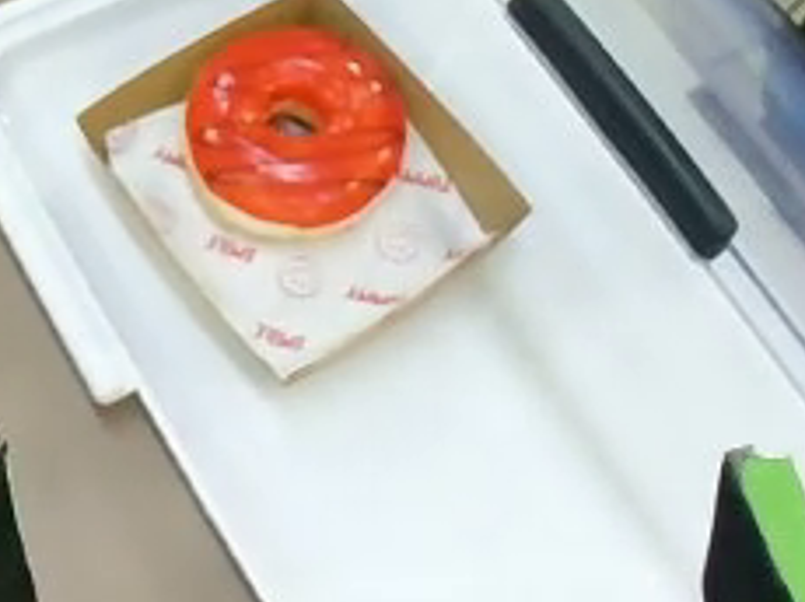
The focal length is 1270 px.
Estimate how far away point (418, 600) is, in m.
0.443
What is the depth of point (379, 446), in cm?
47.6
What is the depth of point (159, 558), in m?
0.450
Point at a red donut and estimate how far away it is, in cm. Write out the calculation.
Location: (295, 124)
Edges: (187, 131), (404, 131)
Apparent span = 404 − 187 = 217 px
Actual span ≈ 8.8 cm
Distance = focal length × actual span / apparent span = 1270 × 8.8 / 217 = 51.5 cm
